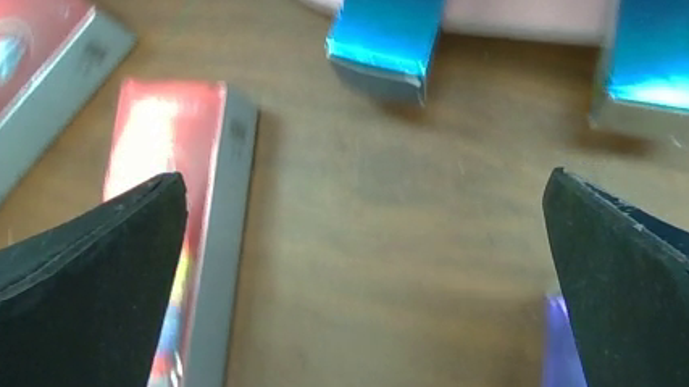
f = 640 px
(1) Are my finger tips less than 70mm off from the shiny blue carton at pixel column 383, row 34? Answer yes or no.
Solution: No
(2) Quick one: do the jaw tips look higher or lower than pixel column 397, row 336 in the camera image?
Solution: Higher
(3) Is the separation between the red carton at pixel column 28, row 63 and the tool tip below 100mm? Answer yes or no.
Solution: No
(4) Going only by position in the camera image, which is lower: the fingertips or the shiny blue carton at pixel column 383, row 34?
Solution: The fingertips
